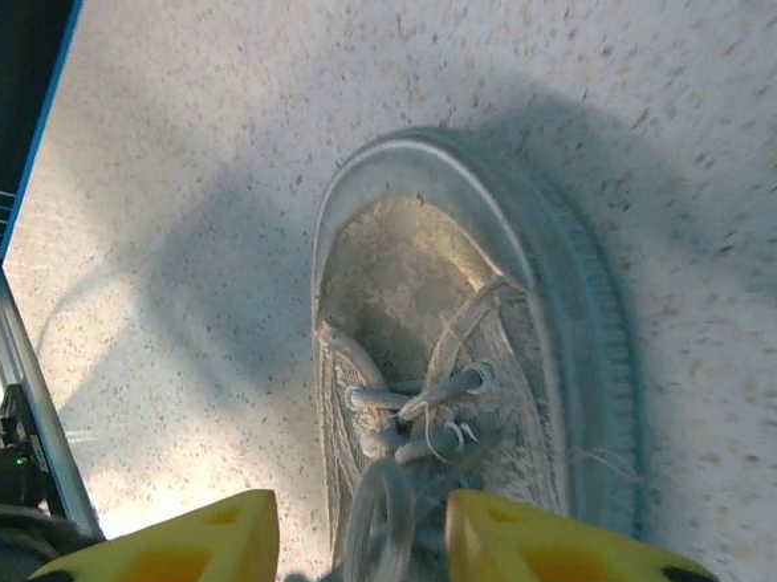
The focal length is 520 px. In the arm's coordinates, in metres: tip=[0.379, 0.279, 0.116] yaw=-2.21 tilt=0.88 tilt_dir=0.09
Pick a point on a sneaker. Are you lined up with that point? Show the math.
Sneaker: at (472, 357)
Going straight down, the gripper lands at: (502, 477)
Offset right in the image ≈ -0.007 m
Offset up in the image ≈ 0.032 m
Image right, in the arm's axes = (cos(yaw), sin(yaw)) = (cos(-2.21), sin(-2.21)) = (-0.597, -0.803)
Image up, in the arm's axes = (-sin(yaw), cos(yaw)) = (0.803, -0.597)
Move = offset right × image right + offset up × image up = -0.007 × (-0.597, -0.803) + 0.032 × (0.803, -0.597) = (0.030, -0.013) m
Goal = tip + move = (0.379, 0.279) + (0.030, -0.013) = (0.409, 0.266) m
Length of the move = √(0.030² + (-0.013)²) = 0.033 m
Lined up (within 0.02 m)? 0.033 ≥ 0.02, so no
